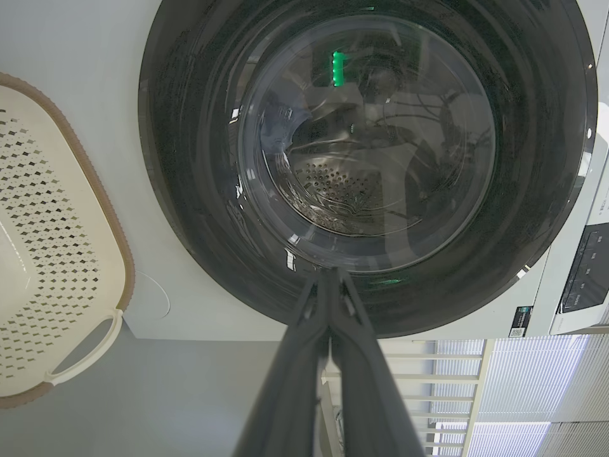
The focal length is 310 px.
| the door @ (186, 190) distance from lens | 0.356 m |
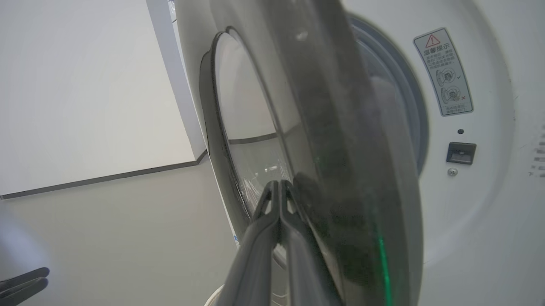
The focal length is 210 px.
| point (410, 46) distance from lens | 0.187 m |
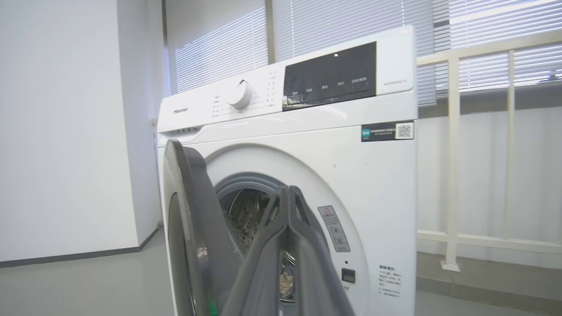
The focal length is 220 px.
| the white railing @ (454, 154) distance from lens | 0.894 m |
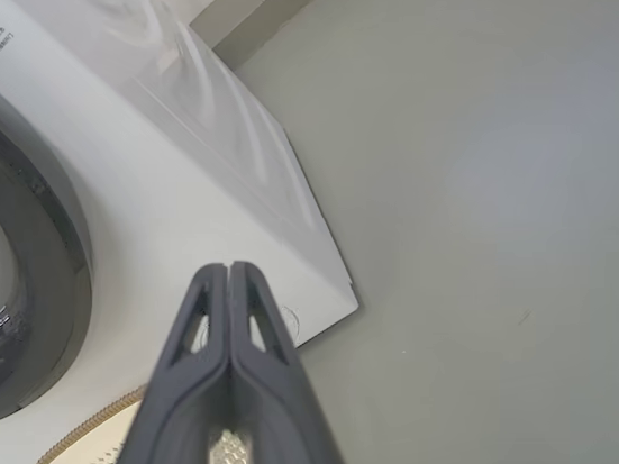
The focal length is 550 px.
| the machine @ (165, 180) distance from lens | 0.421 m |
